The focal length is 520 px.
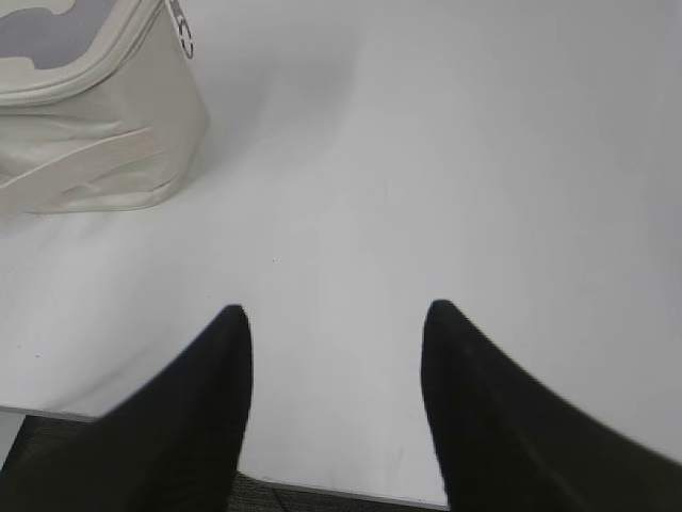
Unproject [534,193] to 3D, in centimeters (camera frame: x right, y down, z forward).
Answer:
(15.1, -3.4, 41.6)

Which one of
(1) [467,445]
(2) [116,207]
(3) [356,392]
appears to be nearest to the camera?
(1) [467,445]

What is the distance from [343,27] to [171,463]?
21.88 inches

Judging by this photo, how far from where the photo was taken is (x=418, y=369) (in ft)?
1.14

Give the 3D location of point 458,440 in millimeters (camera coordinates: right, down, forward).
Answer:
(21, 36, 94)

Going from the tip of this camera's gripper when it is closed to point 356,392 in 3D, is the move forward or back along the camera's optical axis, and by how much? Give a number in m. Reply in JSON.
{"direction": "forward", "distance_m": 0.223}

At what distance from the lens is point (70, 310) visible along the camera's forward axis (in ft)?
1.33

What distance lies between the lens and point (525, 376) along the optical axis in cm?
8.7

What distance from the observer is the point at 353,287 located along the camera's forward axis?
38.7 centimetres

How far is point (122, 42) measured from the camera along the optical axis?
0.34 metres

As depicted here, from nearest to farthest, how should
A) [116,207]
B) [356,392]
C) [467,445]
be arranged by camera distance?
[467,445] → [356,392] → [116,207]

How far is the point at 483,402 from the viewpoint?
80 mm

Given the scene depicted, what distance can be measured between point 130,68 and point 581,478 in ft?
1.21

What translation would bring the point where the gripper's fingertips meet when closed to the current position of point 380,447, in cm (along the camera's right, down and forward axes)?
(2.4, 10.4, 20.3)

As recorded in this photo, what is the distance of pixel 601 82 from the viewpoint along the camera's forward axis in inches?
18.68

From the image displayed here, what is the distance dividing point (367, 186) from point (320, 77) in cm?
15.0

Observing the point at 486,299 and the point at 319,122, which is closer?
the point at 486,299

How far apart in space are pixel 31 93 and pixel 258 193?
0.18 metres

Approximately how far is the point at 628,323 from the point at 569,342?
42mm

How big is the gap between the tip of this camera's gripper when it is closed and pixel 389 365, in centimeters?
24.0

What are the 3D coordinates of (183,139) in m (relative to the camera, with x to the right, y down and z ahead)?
(-0.134, -0.082, 0.441)

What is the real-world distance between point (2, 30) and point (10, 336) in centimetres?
23.0

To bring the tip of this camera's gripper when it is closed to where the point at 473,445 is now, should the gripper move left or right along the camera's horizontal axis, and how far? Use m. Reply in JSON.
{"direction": "right", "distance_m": 0.022}

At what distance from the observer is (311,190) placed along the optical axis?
44.4 cm

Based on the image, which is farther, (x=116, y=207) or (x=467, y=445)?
(x=116, y=207)

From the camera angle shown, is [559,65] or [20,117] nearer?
[20,117]

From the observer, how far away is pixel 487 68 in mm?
501
